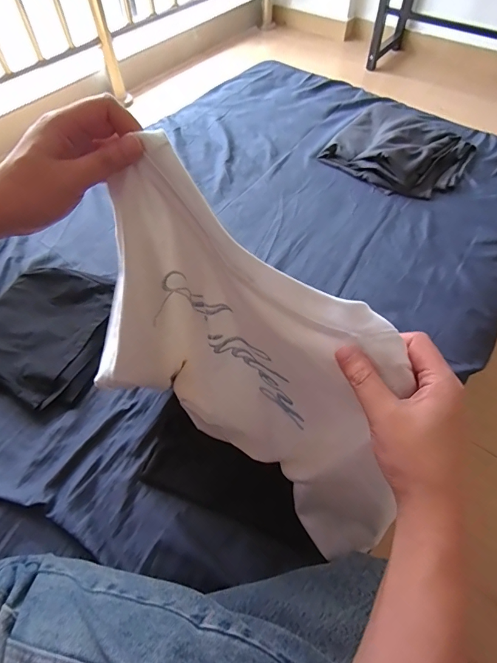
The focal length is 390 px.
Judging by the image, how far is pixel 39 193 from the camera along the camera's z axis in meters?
0.28

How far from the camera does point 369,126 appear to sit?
3.296 feet

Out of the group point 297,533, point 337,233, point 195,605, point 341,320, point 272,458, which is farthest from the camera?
point 337,233

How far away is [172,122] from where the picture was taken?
1.05 meters

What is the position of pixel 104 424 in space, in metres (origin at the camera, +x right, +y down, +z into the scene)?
(-0.226, 0.145, 0.607)

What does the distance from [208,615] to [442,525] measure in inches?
8.09

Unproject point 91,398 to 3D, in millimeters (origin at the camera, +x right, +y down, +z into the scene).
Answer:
(-257, 109, 633)

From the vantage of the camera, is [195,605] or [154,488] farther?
[154,488]

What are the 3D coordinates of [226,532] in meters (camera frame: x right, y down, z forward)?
(-0.029, 0.265, 0.512)

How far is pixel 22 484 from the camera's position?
1.807 ft

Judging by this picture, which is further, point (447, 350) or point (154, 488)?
point (447, 350)

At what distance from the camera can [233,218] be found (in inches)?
33.80

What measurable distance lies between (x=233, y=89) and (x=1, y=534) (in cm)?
121.6

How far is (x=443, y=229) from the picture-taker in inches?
32.03

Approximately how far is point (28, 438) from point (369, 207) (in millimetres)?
789

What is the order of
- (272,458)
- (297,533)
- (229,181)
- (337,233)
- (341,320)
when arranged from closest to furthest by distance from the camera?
(341,320) → (272,458) → (297,533) → (337,233) → (229,181)

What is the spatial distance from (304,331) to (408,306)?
471 mm

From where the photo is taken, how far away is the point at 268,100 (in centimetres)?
112.8

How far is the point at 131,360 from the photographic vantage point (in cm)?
47.9

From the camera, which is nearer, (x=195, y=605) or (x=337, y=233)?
(x=195, y=605)

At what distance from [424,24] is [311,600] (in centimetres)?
234.4

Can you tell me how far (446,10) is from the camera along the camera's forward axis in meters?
1.70

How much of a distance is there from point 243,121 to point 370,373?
1000 millimetres
